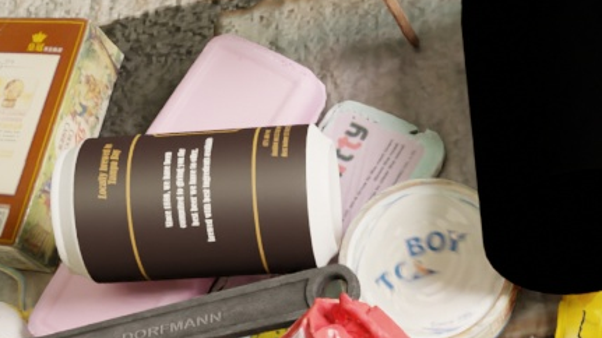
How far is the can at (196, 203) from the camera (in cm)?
61.9
